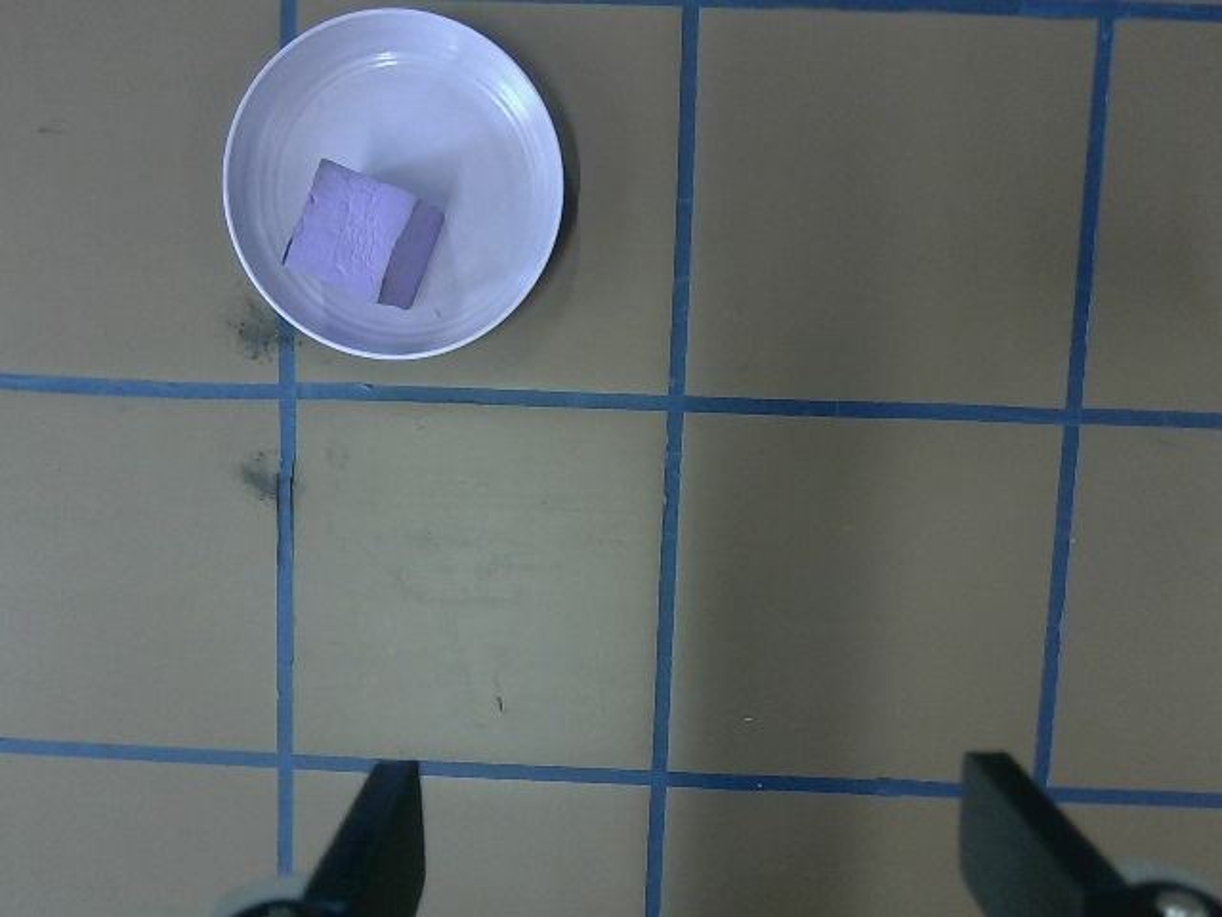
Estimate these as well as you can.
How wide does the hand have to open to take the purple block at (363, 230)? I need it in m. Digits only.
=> 0.076
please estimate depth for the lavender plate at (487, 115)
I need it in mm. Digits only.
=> 525
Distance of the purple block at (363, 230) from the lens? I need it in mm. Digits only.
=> 475
